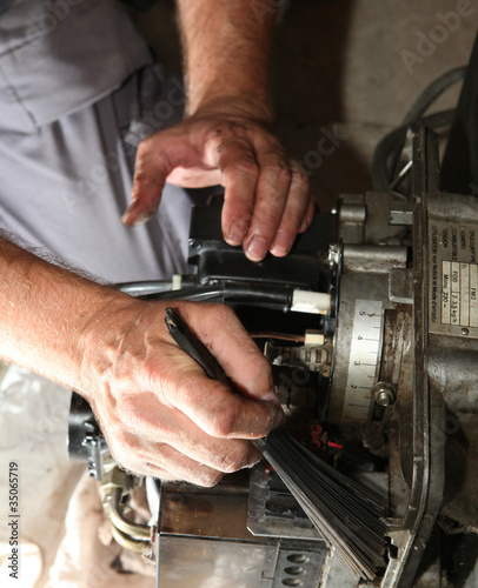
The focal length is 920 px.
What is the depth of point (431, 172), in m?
0.63
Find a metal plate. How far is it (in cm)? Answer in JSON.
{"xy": [363, 359], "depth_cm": 58.1}
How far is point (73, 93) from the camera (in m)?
0.82
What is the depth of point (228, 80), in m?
0.82
